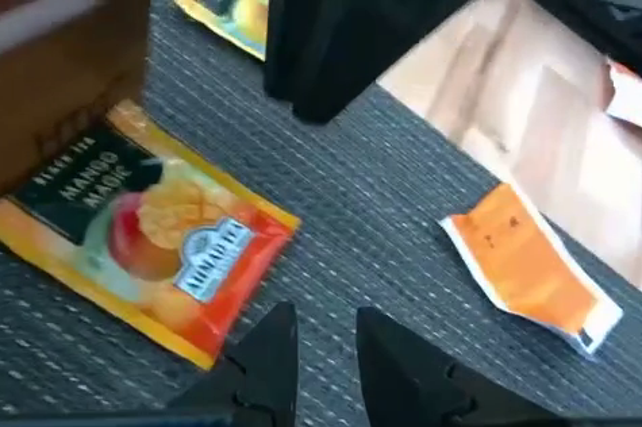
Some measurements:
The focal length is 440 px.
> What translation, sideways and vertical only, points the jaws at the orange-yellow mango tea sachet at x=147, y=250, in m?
Move the gripper 0.055 m to the left and 0.008 m up.
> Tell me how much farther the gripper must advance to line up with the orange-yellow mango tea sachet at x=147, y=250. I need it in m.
Estimated 0.030 m.
